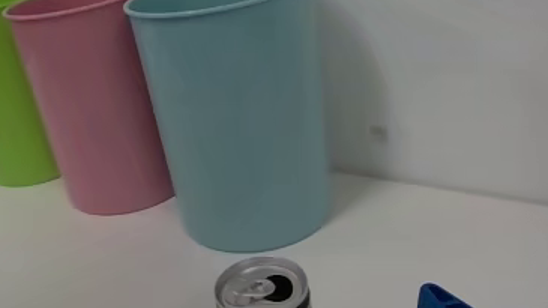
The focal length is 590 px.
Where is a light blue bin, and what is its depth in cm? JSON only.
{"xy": [234, 84], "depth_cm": 46.4}
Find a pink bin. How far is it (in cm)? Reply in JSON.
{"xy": [81, 62], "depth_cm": 56.8}
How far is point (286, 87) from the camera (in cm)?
47.5
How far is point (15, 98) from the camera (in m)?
0.70
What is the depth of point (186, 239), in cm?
57.3
